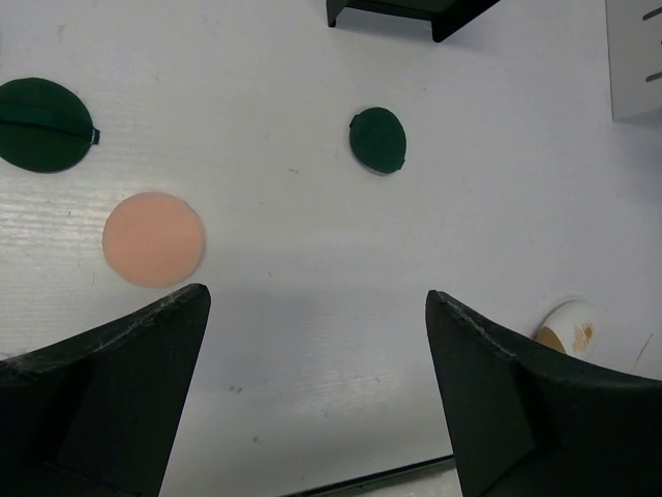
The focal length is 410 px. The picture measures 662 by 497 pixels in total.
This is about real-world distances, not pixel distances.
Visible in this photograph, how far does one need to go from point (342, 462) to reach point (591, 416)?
300 millimetres

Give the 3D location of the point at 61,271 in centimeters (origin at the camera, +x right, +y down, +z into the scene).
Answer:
(-16.0, 1.2, 23.9)

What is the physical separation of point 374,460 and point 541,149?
0.331 metres

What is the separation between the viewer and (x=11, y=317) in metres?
0.230

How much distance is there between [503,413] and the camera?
0.082 m

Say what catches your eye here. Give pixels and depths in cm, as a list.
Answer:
- dark green round compact (378,140): 32.2 cm
- peach puff (153,238): 25.7 cm

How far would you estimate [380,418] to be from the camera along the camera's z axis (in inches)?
13.00

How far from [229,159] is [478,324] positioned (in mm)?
221

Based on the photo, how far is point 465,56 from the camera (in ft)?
1.193

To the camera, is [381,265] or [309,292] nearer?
[309,292]

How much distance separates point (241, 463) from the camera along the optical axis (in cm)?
28.5

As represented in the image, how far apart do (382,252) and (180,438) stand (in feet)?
0.648

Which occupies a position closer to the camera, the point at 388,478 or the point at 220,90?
the point at 220,90

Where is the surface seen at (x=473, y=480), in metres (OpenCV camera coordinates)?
(0.035, 0.057, 0.100)

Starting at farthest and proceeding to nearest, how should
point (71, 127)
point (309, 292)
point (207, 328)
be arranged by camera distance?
1. point (309, 292)
2. point (207, 328)
3. point (71, 127)

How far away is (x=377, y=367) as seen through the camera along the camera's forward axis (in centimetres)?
32.8

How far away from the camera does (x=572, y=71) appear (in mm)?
422

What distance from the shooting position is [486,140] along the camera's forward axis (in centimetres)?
37.4
